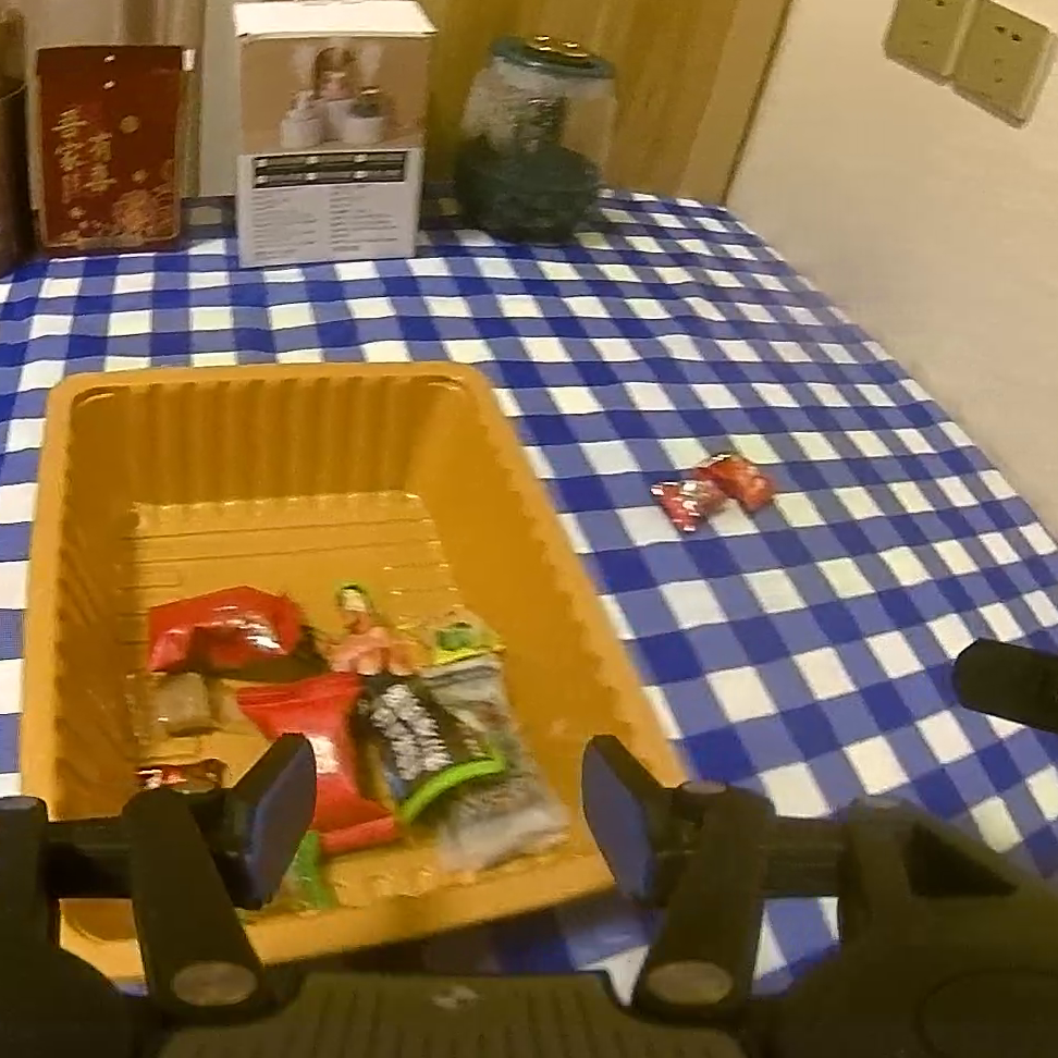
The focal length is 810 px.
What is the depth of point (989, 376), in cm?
54.4
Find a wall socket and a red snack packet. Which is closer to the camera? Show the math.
Wall socket: at (923, 34), depth ≈ 50.5 cm
Red snack packet: at (312, 708), depth ≈ 29.9 cm
Compare the depths: 29.9 < 50.5
Closer to the camera: red snack packet
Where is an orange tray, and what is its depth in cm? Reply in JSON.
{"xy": [288, 481], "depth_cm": 41.2}
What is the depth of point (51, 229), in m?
0.523
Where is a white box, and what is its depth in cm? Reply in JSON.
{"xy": [331, 73], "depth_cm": 47.4}
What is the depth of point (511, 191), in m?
0.613
